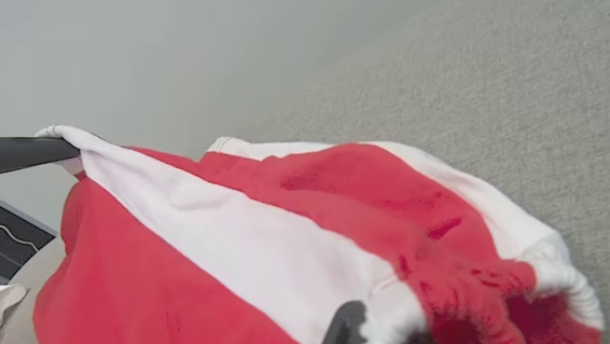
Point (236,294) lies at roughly 17.8 centimetres from the camera.
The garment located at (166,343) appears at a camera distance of 18.6 centimetres.
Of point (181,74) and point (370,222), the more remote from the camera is point (181,74).
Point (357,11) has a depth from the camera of 65.1 centimetres.
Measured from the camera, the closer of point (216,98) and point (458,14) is point (458,14).
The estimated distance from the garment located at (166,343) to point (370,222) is 8.7 centimetres.
